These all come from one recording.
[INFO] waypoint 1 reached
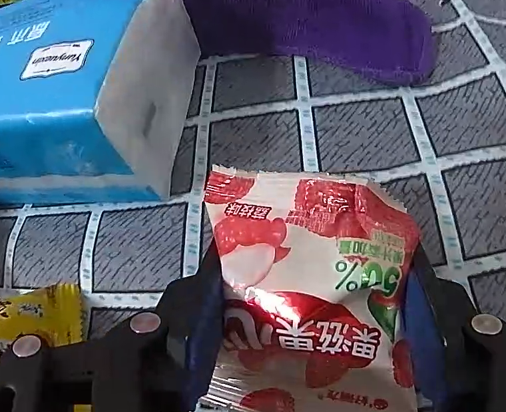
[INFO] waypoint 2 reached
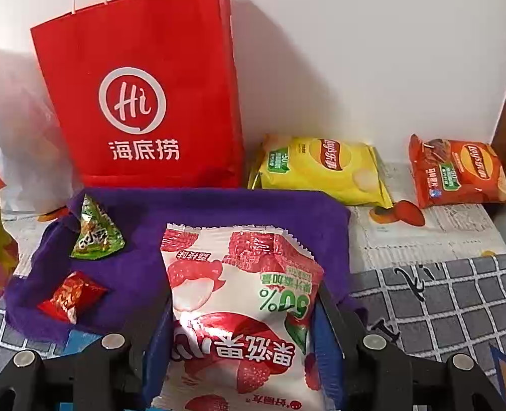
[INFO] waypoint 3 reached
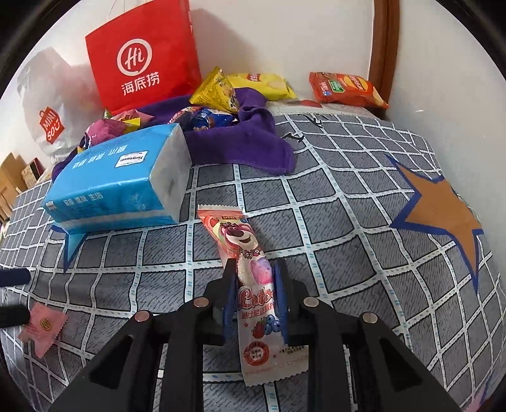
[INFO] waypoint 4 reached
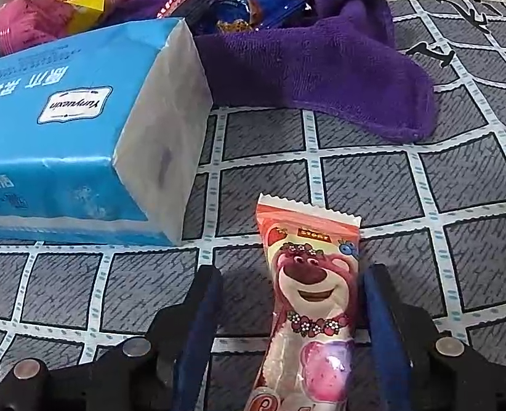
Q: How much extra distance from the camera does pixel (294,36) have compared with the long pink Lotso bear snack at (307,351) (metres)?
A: 0.058 meters
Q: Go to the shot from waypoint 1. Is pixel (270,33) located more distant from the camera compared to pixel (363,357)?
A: Yep
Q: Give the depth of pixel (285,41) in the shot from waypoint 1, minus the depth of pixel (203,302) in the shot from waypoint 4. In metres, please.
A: 0.074 meters
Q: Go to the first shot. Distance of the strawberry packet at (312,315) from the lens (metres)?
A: 0.092 meters
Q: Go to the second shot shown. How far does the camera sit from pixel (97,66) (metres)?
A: 0.282 meters
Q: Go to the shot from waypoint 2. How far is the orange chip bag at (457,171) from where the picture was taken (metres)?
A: 0.387 meters
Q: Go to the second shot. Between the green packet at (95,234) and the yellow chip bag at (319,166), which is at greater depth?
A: The yellow chip bag
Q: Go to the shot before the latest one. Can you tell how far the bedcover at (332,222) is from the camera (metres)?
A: 0.145 meters
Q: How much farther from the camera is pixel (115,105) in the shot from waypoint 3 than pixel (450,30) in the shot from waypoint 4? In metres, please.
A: 0.099 meters
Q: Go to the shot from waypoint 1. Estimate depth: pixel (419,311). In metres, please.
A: 0.087 meters
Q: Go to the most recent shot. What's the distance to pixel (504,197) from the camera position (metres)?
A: 0.126 meters
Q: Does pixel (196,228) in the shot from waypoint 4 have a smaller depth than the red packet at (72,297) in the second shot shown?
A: Yep
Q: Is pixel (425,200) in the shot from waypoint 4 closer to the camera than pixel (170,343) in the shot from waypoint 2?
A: Nope
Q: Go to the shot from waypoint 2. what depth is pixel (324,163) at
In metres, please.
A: 0.399 meters
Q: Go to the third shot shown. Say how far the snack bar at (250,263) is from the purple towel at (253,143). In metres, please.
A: 0.123 meters
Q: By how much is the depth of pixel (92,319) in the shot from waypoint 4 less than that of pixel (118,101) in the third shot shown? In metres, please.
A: 0.161 meters
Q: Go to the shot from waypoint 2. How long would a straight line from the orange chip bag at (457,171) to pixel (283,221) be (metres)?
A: 0.276 meters
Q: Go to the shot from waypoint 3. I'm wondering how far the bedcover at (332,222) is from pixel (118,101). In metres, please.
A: 0.468 meters
